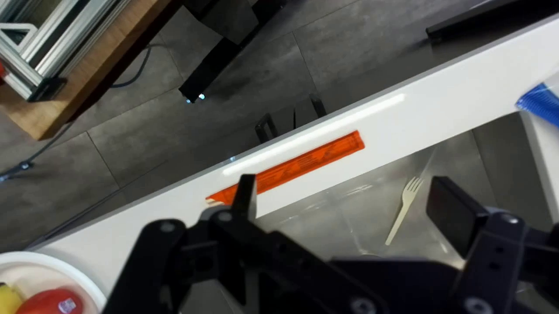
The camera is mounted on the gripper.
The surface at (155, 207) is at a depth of 44 centimetres.
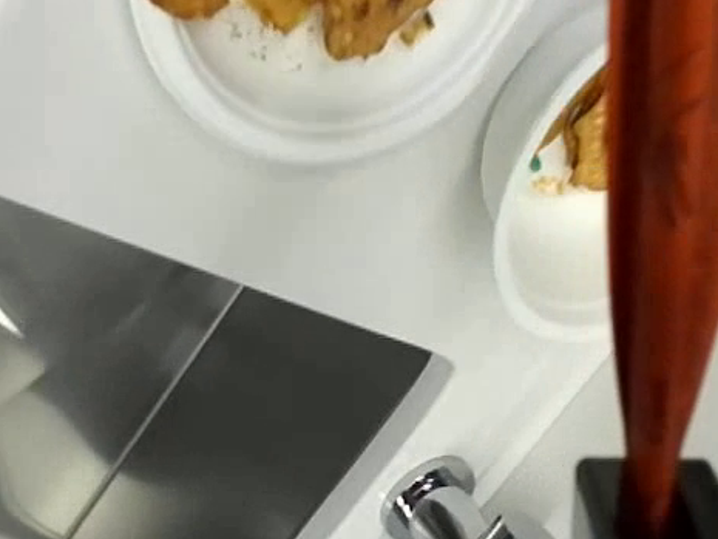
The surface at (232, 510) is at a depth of 68 centimetres.
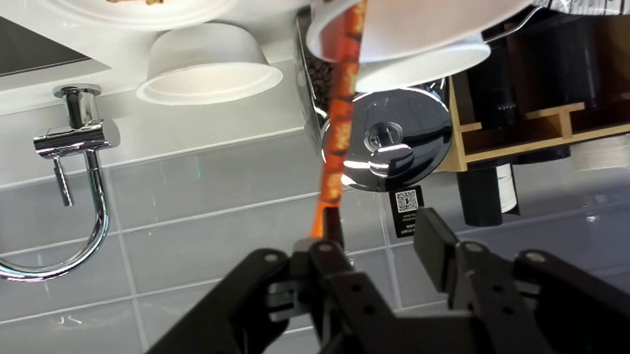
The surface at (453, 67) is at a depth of 24 centimetres.
